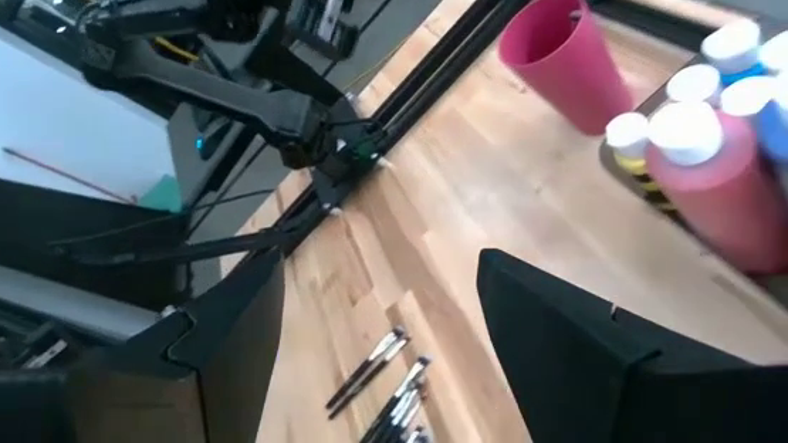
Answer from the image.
How far are the fingers' ends from the tall pink bottle seen at (703, 163)? Tell me briefly.
Roughly 218 millimeters.

